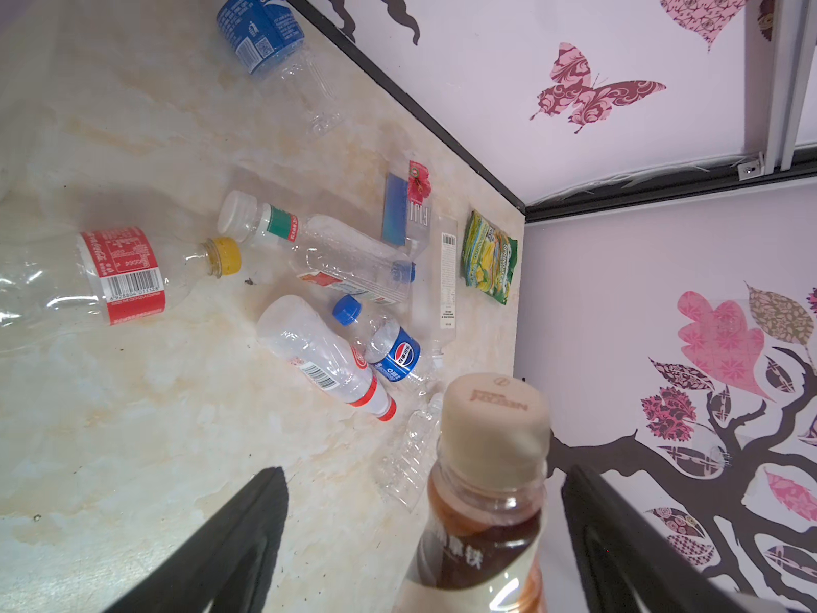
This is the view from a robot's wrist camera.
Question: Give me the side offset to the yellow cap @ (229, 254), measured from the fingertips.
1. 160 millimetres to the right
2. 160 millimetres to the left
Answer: 2

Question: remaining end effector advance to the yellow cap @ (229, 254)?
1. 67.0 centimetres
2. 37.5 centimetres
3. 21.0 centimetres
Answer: 3

